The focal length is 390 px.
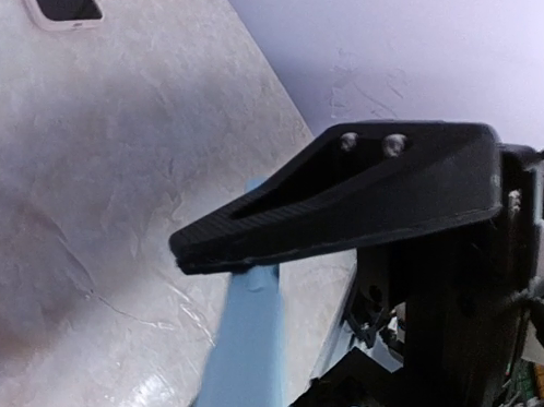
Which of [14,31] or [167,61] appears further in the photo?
[167,61]

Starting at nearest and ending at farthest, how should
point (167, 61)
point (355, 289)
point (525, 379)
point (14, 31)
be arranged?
point (14, 31), point (167, 61), point (355, 289), point (525, 379)

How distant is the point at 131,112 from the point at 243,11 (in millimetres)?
467

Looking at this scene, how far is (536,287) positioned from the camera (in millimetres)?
99

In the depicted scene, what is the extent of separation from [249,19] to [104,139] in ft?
1.667

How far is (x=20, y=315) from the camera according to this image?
0.172 m

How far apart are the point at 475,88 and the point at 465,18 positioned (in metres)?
0.123

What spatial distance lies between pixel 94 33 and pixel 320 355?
1.293ft

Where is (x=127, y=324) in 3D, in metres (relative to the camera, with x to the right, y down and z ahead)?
(-0.092, 0.078, 0.227)

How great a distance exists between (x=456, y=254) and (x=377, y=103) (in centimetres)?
59.4

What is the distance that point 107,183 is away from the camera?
0.854 feet

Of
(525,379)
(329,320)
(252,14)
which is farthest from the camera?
(525,379)

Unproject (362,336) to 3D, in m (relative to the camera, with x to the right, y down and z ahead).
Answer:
(0.117, 0.172, 0.471)

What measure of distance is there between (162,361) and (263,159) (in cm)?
28.3

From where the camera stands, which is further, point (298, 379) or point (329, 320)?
point (329, 320)

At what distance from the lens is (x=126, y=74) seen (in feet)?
1.052

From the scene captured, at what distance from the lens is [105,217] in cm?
24.8

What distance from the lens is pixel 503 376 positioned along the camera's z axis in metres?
0.103

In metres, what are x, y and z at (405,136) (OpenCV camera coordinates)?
(0.031, -0.015, 0.085)

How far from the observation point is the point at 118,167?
0.275 m

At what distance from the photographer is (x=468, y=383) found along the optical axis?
107 mm

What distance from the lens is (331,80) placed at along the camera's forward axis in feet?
2.194
